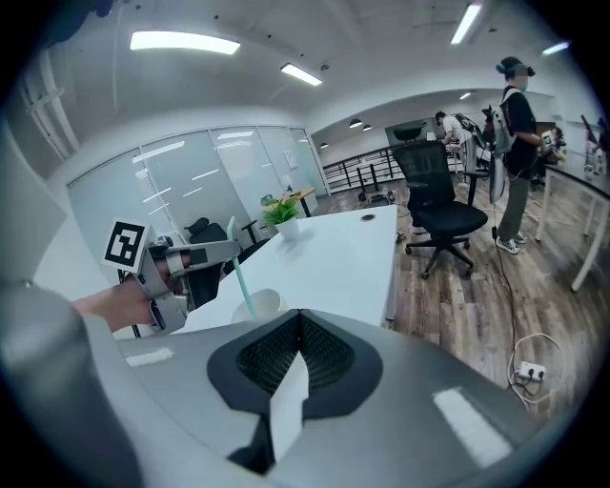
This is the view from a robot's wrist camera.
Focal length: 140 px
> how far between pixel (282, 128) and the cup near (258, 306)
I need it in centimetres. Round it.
394 centimetres.
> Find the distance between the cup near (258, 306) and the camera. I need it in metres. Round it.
0.26 metres.
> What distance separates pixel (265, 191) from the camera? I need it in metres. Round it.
2.60 metres.
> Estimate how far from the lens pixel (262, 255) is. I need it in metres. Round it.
0.62 metres.
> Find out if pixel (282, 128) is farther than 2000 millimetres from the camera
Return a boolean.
True
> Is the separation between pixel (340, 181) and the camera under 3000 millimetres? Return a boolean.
False
